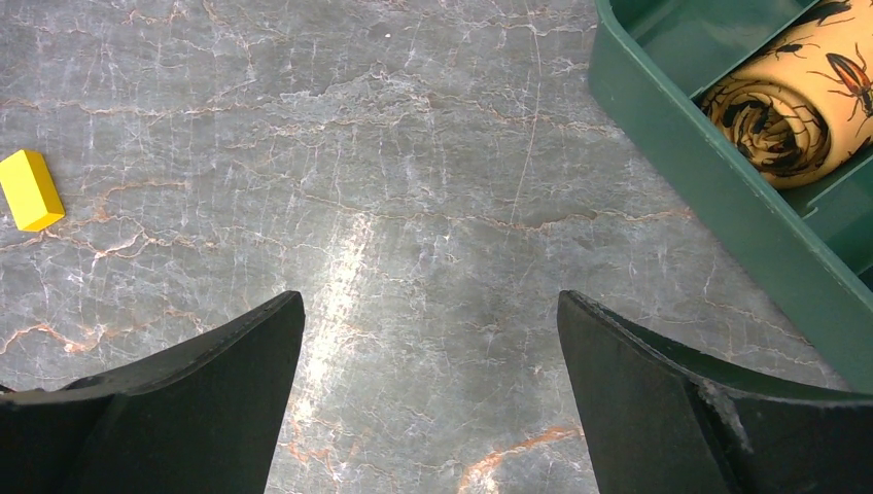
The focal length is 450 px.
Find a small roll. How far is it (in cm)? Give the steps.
Location: (790, 107)
Edge pixels: (774, 41), (860, 149)
Apparent size = √((860 - 774)² + (149 - 41)²) = 138 px
True size ≈ 5.2 cm
Distance = focal length · true size / apparent size = 450 · 5.2 / 138 = 17.0 cm
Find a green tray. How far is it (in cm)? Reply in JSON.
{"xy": [671, 43], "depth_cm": 23.9}
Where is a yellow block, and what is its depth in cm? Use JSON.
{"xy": [26, 179], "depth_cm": 29.6}
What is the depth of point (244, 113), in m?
0.284
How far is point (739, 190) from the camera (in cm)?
16.7
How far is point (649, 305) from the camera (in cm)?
23.8
